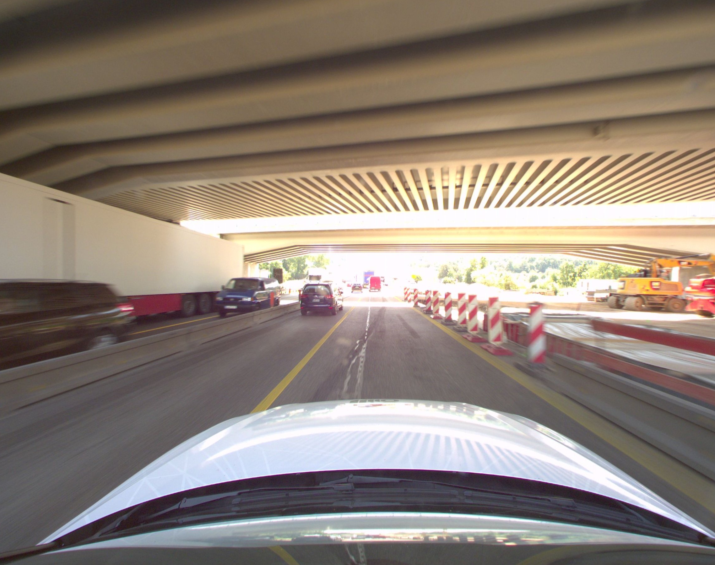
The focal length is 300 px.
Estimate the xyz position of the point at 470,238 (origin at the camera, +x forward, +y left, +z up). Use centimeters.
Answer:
(2837, -1075, 412)

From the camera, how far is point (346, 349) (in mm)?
7275

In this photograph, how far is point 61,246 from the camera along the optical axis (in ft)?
28.0

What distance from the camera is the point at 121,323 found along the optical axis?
6.64 metres

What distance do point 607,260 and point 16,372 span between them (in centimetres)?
4356

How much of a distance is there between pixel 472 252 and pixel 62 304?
121ft

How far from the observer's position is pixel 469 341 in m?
8.06

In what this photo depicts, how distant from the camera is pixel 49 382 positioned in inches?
173

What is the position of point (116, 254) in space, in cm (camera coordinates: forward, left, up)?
(1029, 781, 89)

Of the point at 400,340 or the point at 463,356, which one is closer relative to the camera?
the point at 463,356

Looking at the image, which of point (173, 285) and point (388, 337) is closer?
point (388, 337)

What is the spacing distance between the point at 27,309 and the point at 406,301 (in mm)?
22363

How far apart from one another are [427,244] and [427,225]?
12.9 feet

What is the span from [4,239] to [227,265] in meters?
10.6

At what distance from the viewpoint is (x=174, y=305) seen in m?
13.3

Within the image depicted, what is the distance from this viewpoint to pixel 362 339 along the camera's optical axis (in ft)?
28.3

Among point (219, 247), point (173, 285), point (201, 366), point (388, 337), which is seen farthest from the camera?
point (219, 247)

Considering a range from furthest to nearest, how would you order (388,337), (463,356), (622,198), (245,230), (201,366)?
(245,230), (622,198), (388,337), (463,356), (201,366)

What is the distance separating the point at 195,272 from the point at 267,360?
34.2 ft

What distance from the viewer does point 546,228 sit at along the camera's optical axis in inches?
1029

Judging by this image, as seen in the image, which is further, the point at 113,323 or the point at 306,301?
the point at 306,301

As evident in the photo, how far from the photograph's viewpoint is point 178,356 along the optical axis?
6.80 m

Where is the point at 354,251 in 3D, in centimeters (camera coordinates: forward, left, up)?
(3942, 30, 396)
